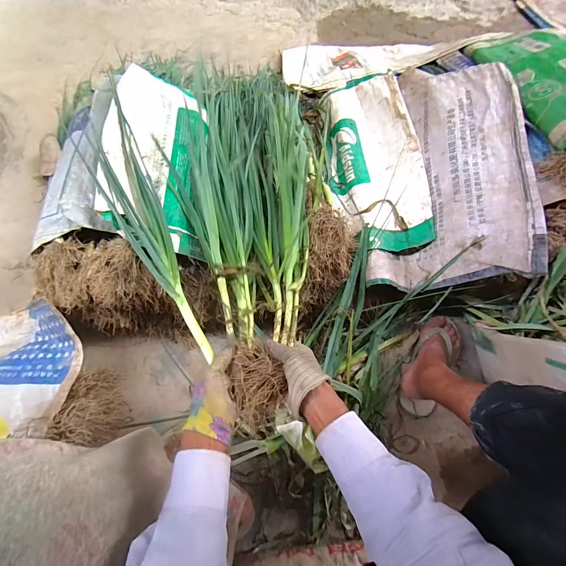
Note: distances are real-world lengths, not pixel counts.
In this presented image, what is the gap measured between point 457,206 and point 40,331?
0.986 metres

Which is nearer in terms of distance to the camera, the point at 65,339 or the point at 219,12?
the point at 65,339

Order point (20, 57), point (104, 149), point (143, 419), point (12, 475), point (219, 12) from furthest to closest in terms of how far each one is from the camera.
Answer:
point (219, 12), point (20, 57), point (143, 419), point (104, 149), point (12, 475)

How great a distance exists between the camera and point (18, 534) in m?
0.284

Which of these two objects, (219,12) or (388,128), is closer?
(388,128)

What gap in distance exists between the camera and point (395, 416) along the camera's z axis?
2.324 feet

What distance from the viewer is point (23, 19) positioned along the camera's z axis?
4.284ft

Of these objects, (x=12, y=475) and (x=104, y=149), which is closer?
(x=12, y=475)

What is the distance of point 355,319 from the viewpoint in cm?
68.3

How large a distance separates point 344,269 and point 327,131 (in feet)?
1.502

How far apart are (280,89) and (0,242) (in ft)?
3.226

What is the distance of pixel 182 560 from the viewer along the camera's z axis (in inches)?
11.50

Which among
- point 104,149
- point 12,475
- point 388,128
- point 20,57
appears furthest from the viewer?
point 20,57

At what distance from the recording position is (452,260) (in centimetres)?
62.5

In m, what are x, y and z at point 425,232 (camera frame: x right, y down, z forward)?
(0.316, -0.110, 0.685)

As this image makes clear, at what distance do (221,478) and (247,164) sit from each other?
2.135ft

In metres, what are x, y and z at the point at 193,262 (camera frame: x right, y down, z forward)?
(-0.196, -0.045, 0.668)

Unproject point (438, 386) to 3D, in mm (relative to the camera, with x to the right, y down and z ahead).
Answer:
(309, 207, 606)

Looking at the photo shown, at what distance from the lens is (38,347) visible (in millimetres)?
695

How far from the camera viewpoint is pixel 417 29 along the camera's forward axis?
140.6cm

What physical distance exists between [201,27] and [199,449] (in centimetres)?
171.7

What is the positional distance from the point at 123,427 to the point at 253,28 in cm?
163.6

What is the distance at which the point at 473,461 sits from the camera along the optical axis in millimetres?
673
